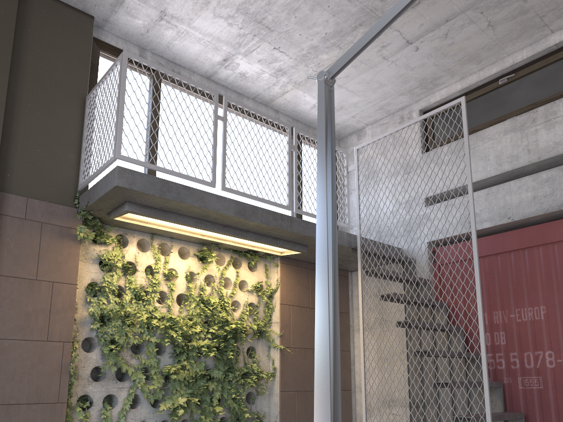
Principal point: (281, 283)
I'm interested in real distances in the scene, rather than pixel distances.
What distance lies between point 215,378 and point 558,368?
11.1 ft

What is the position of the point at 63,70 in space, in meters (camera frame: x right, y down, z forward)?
(-2.01, -1.96, 4.44)

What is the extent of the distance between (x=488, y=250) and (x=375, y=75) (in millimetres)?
2408

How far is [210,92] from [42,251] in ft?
6.73

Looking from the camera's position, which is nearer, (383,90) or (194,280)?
(194,280)

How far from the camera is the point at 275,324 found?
5674 mm

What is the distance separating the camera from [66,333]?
13.5ft

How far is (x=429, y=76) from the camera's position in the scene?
5651 mm

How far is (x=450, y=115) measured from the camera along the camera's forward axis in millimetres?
5871

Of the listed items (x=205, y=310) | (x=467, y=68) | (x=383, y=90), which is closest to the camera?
(x=205, y=310)

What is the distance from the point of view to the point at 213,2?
4545 millimetres

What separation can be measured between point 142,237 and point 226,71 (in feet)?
7.38

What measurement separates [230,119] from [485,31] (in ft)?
9.59

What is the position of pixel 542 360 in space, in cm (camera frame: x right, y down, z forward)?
(256, 75, 473)

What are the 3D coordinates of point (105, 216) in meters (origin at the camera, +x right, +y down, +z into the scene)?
(-1.60, -0.61, 4.39)

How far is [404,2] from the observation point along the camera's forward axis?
5.13 ft

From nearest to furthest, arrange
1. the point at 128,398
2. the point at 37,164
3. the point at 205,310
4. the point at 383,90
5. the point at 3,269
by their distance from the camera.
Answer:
the point at 3,269
the point at 37,164
the point at 128,398
the point at 205,310
the point at 383,90

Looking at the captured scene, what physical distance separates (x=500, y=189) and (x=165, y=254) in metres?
3.63

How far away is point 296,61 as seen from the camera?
17.7 ft

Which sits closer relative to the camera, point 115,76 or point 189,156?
point 115,76

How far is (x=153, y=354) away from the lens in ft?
15.2

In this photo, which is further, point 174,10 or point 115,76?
point 174,10

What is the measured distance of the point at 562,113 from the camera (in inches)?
188
